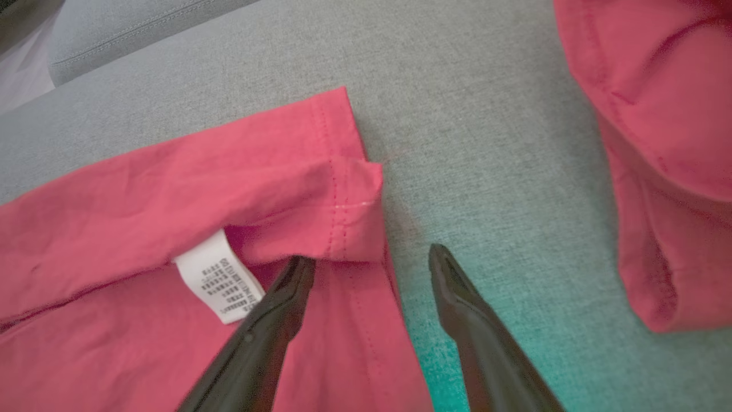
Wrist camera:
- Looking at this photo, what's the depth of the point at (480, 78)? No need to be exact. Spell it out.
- fifteen centimetres
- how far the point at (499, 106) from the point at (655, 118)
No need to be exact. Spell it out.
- six centimetres
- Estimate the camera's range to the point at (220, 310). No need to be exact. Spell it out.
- ten centimetres
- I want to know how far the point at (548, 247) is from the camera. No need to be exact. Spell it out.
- eleven centimetres
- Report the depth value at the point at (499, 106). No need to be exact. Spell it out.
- fourteen centimetres
